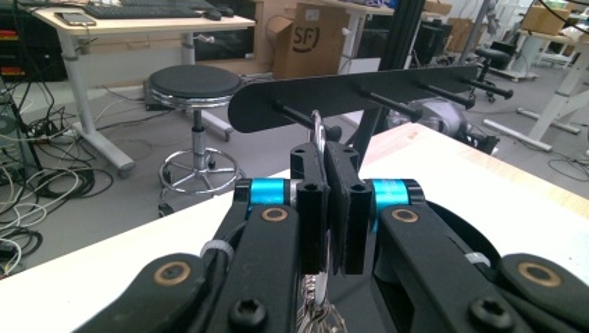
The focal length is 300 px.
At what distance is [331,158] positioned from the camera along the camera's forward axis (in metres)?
0.11

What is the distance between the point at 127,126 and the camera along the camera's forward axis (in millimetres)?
1679

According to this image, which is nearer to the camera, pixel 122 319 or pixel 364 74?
pixel 122 319

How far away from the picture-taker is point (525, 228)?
0.39 meters

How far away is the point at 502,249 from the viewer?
0.35 m

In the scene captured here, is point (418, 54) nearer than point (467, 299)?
No

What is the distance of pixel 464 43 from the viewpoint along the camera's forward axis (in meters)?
3.85

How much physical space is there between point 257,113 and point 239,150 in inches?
61.00

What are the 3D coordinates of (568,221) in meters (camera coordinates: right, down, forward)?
(0.382, 0.077, 0.417)

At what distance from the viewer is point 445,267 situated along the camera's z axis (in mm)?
55

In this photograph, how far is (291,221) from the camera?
71 millimetres

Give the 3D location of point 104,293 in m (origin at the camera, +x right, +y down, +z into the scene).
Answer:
(-0.159, 0.107, 0.251)

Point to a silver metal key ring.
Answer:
[318,132]

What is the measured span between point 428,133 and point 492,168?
14.4 centimetres

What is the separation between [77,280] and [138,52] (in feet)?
4.93

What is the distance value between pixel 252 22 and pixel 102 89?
50.52 inches

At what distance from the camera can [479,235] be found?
0.33 metres

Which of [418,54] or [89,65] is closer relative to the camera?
[89,65]
